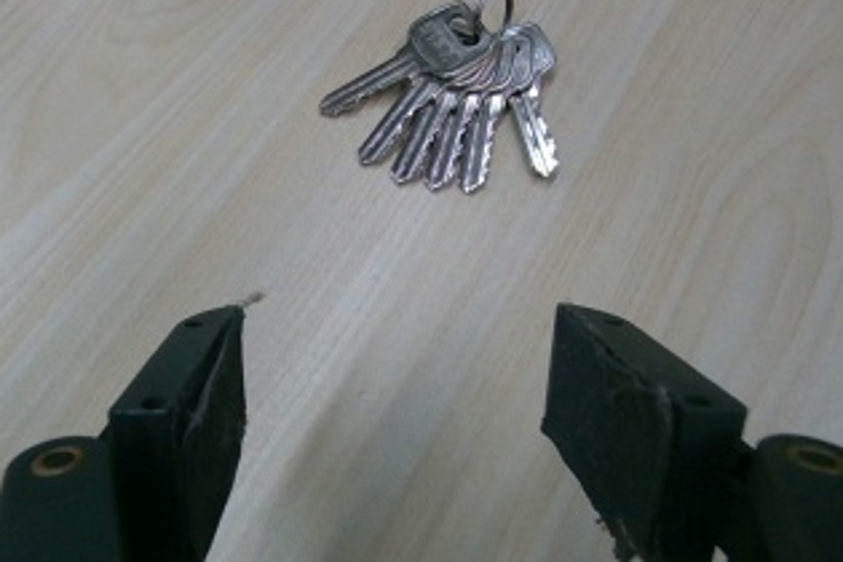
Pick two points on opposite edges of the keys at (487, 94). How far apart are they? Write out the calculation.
True size ≈ 5.8 cm
Opposite edges: (393, 162), (552, 48)
Size in pixels = √((552 - 393)² + (162 - 48)²) = 196 px
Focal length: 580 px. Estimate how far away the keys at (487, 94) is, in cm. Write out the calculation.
Distance from the camera = focal length × true size / size in pixels = 580 × 5.8 / 196 = 17.2 cm
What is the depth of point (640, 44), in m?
0.172
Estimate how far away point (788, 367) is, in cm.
13.3
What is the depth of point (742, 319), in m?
0.138
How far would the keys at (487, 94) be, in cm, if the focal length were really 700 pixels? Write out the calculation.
Distance from the camera = focal length × true size / size in pixels = 700 × 5.8 / 196 = 20.7 cm
